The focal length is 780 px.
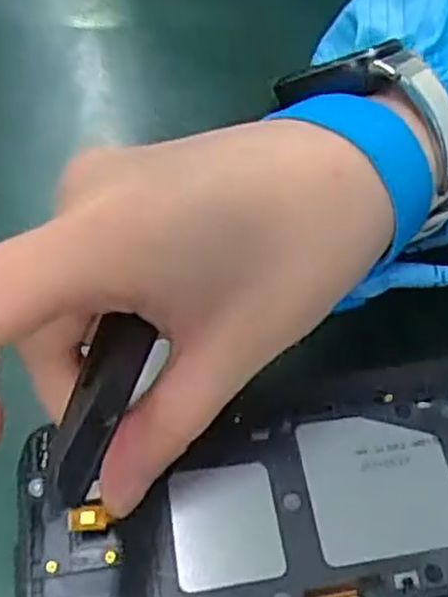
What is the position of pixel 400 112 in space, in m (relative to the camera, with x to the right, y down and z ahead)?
(0.048, -0.051, 0.207)

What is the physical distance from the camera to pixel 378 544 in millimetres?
210

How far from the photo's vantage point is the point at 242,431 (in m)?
0.226

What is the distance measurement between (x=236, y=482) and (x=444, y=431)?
0.064 m

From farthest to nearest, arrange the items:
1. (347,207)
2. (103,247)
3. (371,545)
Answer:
(371,545) > (347,207) > (103,247)

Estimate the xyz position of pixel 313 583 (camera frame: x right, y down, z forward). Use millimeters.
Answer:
(23, 74, 203)

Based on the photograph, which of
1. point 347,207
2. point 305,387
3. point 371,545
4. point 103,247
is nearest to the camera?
point 103,247

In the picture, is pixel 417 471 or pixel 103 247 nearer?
pixel 103 247

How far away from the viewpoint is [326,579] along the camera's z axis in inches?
8.04

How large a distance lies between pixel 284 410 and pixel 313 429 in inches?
0.40

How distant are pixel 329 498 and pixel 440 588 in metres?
0.037

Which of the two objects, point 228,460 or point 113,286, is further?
point 228,460

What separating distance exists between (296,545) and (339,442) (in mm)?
33

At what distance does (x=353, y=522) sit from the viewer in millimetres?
214

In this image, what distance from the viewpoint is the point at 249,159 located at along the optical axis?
188mm

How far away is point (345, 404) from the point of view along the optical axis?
0.233m

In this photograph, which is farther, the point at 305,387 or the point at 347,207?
the point at 305,387

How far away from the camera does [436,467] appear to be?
22.3 cm

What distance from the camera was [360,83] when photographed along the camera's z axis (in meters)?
0.214

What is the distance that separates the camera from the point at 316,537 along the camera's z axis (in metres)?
0.212

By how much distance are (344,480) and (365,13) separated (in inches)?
5.76

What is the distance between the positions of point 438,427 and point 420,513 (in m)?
0.027

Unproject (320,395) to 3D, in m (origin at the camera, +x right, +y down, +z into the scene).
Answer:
(0.029, 0.029, 0.234)
